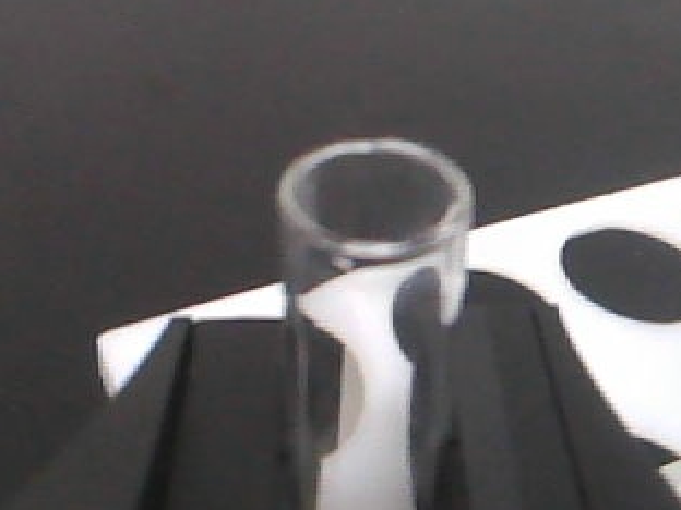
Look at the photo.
distance between point <53, 297> and point <542, 288> (millimeters) ... 161
point <466, 312> distance from lens (millimeters) ... 106
range point <407, 99> to point <223, 131> (millimeters) ... 69
point <520, 53> distance from lens (millimeters) ... 415
estimated depth of point <223, 131> (millimeters) ... 354
